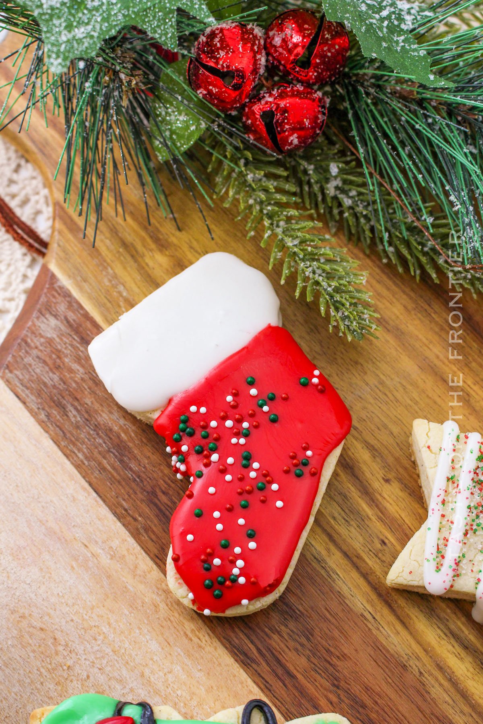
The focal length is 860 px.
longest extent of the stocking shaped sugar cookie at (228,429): 3.6 inches.
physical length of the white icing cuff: 2.0 inches.
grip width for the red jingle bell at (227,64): 0.8 inches.
